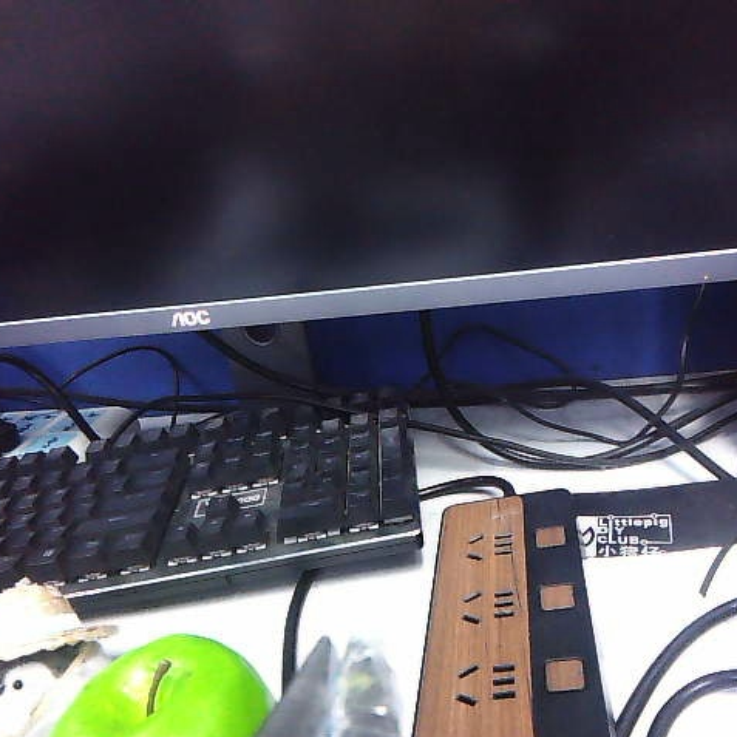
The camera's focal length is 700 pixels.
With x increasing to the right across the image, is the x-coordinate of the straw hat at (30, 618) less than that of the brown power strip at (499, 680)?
Yes
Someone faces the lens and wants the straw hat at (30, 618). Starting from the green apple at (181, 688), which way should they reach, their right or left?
Right
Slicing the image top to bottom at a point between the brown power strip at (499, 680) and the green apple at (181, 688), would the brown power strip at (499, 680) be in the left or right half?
Right
